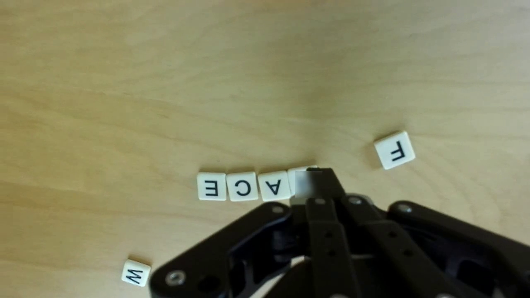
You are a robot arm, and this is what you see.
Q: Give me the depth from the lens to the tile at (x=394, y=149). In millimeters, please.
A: 179 millimeters
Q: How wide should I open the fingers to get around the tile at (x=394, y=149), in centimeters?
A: 1.9 centimeters
